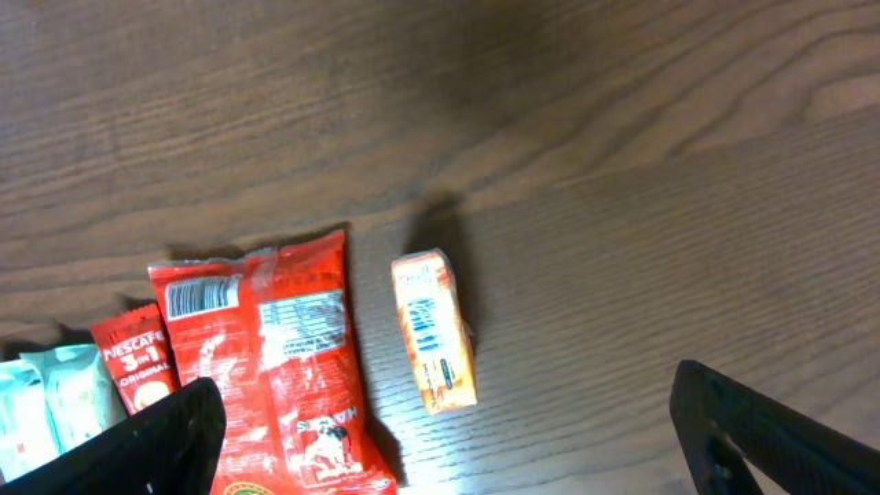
1. Should someone behind the camera, looking the same way, grab the long green package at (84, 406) with their left or right hand to avoid reaching across their body?
Left
2. The long green package sits toward which compass direction, west or east, if this photo was taken with the camera level and looking south?
East
3. To get the barcode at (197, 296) centred in the shot as soon as possible, should the camera turn right or left?
Left
4. To tap the barcode on the edge nearest to the gripper, which edge should the gripper aim for, left or right as seen by the camera?
Right
